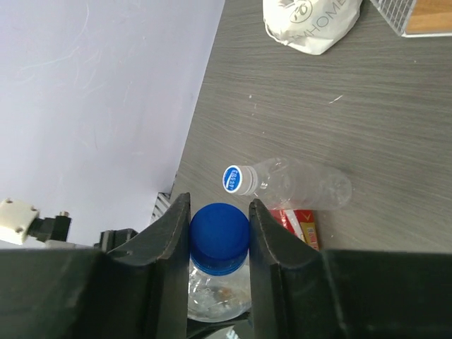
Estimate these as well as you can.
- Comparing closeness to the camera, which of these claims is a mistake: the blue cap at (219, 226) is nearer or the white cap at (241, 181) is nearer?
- The white cap is nearer
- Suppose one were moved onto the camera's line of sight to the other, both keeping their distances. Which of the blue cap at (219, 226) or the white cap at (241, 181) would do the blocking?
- The blue cap
